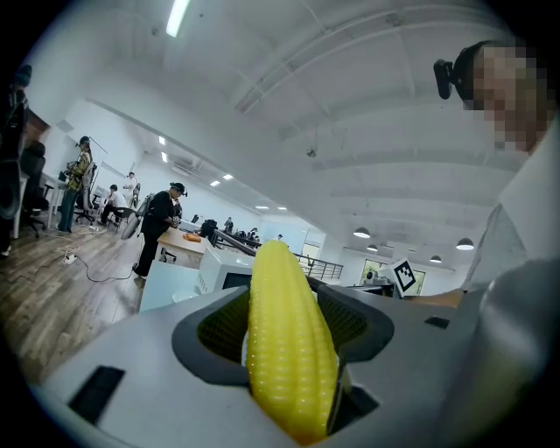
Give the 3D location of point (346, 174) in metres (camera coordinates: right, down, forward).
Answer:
(1.865, -1.418, 3.468)

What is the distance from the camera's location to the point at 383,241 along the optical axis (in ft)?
17.490

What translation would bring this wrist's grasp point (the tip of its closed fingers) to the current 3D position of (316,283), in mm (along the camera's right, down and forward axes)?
(225, 349, 711)

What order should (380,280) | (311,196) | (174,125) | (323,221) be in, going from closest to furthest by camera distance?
(380,280)
(174,125)
(311,196)
(323,221)

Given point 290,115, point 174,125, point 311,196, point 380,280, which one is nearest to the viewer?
point 380,280

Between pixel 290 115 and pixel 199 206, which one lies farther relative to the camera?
pixel 199 206

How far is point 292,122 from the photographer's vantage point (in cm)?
235.9

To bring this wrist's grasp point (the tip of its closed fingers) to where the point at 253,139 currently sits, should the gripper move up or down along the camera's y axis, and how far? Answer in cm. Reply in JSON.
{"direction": "up", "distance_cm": 184.4}

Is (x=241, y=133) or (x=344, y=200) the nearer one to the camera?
(x=241, y=133)

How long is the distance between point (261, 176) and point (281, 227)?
3.327 meters

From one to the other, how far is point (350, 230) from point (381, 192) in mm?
3012

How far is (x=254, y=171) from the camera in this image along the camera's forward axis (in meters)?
2.699

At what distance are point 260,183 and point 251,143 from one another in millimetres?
890

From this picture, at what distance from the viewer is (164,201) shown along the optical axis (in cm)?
142.5

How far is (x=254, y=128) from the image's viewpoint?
244.7cm

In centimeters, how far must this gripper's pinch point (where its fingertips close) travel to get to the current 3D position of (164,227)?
210.8

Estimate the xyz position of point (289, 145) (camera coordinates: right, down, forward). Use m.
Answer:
(0.205, -2.036, 3.156)

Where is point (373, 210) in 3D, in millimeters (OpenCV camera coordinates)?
(3461, -498, 4399)

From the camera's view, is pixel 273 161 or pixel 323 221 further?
pixel 323 221

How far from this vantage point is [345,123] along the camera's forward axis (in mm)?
2096

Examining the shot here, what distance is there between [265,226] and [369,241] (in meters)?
5.146

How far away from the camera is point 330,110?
1.926m

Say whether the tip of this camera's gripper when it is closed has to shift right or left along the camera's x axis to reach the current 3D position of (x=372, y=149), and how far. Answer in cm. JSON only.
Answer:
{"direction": "right", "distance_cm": 202.2}

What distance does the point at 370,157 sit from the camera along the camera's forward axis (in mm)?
2612

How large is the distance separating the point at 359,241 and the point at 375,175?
3799 millimetres

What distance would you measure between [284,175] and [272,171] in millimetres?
413

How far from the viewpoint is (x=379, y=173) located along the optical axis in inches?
114.31
